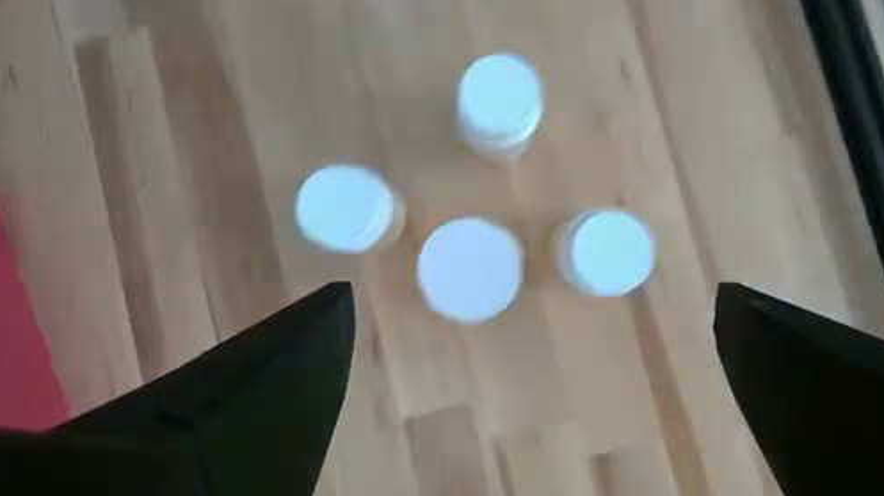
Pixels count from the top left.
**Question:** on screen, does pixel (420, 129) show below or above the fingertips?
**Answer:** above

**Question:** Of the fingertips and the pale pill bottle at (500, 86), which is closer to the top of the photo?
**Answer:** the pale pill bottle at (500, 86)

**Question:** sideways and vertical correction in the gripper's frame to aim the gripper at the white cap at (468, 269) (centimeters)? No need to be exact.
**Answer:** left by 2; down by 6

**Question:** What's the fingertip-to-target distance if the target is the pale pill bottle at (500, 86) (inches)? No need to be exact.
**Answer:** 6

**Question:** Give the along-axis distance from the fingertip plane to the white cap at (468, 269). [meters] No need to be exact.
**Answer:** 0.13

